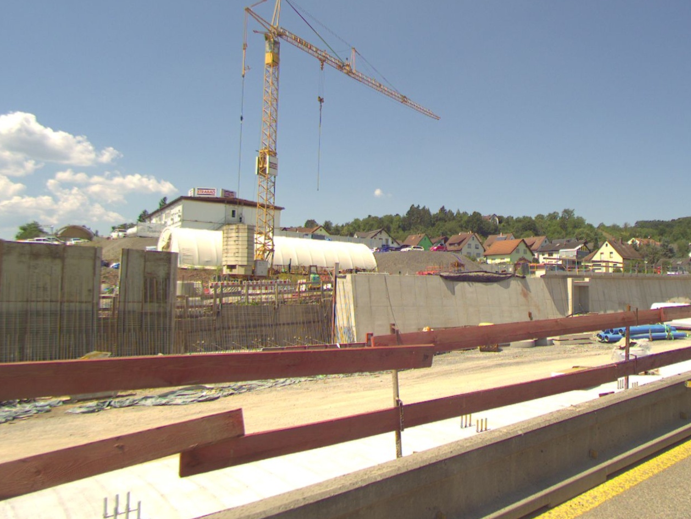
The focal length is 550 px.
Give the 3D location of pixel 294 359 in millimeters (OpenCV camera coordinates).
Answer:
(-2160, 4172, 24114)

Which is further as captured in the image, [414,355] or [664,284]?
[664,284]

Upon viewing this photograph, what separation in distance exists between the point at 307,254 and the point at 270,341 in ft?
114

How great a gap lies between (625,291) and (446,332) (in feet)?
91.4

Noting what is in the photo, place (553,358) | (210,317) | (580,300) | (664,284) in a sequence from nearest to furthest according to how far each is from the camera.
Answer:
1. (553,358)
2. (210,317)
3. (580,300)
4. (664,284)

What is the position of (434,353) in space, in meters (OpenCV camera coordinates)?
(4.20, 4.24, 25.27)

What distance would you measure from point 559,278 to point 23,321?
38.8m

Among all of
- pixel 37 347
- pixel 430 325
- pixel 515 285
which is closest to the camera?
pixel 37 347

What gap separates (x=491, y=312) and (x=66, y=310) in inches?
1080

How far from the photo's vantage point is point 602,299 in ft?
163

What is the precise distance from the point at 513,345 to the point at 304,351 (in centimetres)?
1080

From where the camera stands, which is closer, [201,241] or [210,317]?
[210,317]

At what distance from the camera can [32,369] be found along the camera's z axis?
74.1ft

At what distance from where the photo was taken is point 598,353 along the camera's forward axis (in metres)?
23.5

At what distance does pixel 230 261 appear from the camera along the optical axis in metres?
44.7

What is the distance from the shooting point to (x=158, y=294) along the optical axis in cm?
2852

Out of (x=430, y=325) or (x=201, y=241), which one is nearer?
(x=430, y=325)

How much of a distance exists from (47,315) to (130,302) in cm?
345

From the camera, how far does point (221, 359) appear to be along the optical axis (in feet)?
86.7

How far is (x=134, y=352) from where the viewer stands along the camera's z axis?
27.8 meters

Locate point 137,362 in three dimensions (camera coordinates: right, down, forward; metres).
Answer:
(-8.91, 4.28, 24.66)

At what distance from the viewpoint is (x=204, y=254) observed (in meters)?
60.6

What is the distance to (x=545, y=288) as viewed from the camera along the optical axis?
4475cm
